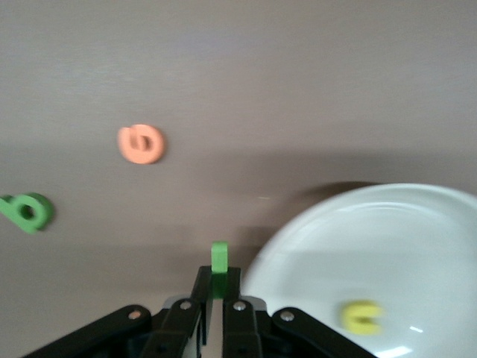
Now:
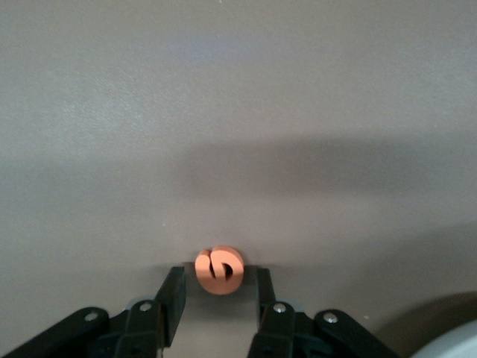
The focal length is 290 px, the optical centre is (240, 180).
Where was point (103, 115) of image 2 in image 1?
out of view
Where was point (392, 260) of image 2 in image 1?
[286, 149]
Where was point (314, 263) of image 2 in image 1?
[222, 147]
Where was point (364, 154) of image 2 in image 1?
[267, 53]
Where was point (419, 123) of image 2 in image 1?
[314, 31]
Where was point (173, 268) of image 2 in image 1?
on the gripper
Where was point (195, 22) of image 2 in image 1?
out of view
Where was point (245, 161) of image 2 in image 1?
[168, 51]
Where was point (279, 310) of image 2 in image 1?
on the gripper
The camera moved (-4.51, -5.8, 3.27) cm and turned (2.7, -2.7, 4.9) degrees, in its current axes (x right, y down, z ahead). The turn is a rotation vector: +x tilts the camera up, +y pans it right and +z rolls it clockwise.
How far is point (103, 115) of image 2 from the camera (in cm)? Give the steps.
Match in image 1: out of view, so can't triangulate
Depth by eye: about 15.1 cm
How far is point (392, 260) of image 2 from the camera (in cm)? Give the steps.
Match in image 1: (286, 149)
Lens distortion: small
Without the rotation = (286, 149) rotated by (-2.7, 2.7, -4.9) degrees = (298, 158)
Disparity in y = 158 - 260 = -102 px
Pixels from centre = 158 - 180 = -22 px
Depth = (focal length * move down - pixels from centre * move ahead) / disparity = (290 * (-5.8) - (-22) * 3.27) / (-102) = (-1682 - (-71.94)) / (-102) = -1610.06 / (-102) = 15.8 cm
